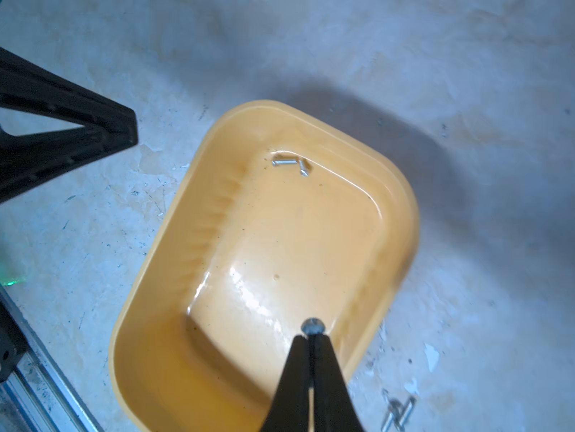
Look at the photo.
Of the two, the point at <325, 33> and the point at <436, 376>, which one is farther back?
the point at <325, 33>

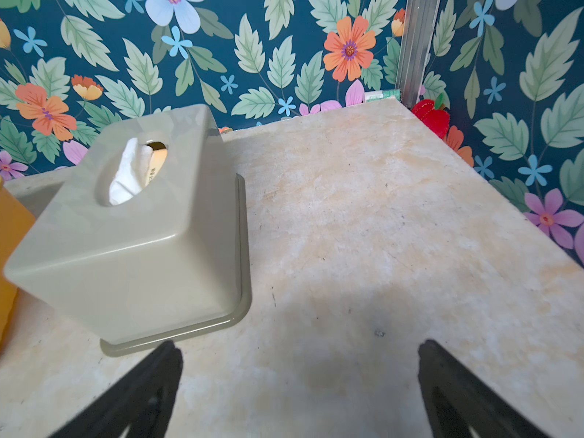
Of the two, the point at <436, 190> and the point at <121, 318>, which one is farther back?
the point at <436, 190>

